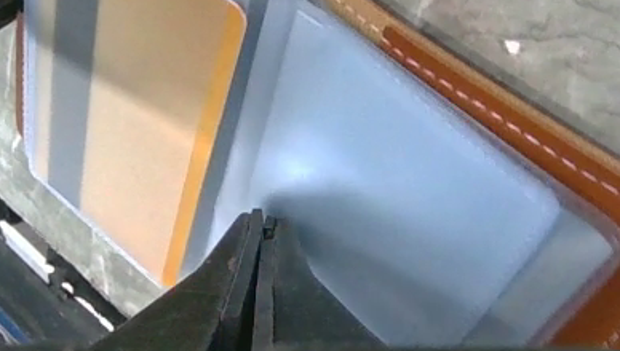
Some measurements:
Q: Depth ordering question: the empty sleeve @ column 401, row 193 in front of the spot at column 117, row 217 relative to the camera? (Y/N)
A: Y
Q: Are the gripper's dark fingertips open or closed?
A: Closed, or nearly so
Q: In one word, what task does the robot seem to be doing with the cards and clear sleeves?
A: Inserting
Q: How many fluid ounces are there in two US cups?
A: There are 16 US fluid ounces in two US cups.
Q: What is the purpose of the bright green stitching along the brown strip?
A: The stitching on the brown strip is pale, not bright green.
